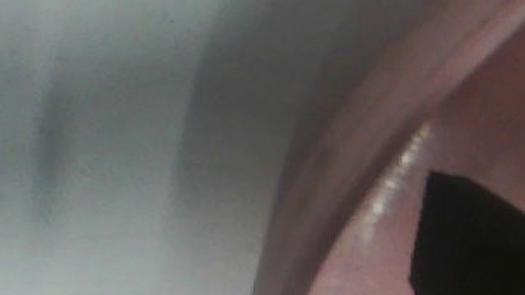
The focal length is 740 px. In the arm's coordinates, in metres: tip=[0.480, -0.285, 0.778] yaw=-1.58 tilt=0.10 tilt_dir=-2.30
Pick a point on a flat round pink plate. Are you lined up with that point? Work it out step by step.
Flat round pink plate: at (362, 159)
Where the gripper would land: (153, 164)
Error right in the image ≈ 0.038 m
Error up in the image ≈ 0.002 m
Image right, in the arm's axes = (cos(yaw), sin(yaw)) = (cos(-1.58), sin(-1.58)) = (-0.009, -1.000)
Image up, in the arm's axes = (-sin(yaw), cos(yaw)) = (1.000, -0.009)
Move = error right · image right + error up · image up = 0.038 · (-0.009, -1.000) + 0.002 · (1.000, -0.009) = (0.002, -0.038) m
New position = tip + move = (0.480, -0.285) + (0.002, -0.038) = (0.482, -0.323) m
Distance to move = √(0.002² + (-0.038)²) = 0.038 m
Lined up (within 0.02 m)? 0.038 ≥ 0.02, so no
